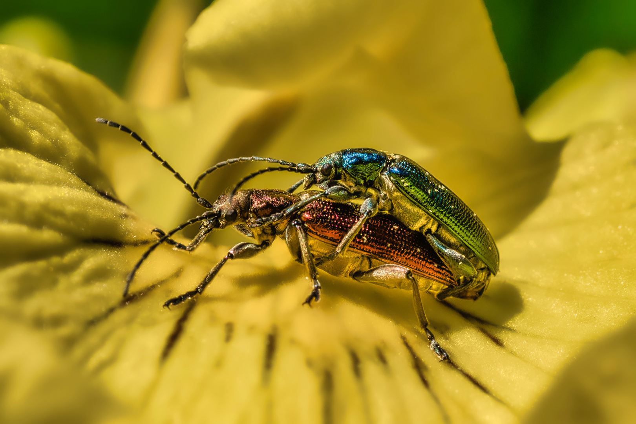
Taking its longest dimension, the mating beetle pair located at (376, 194) measures about 1.3 centimeters.
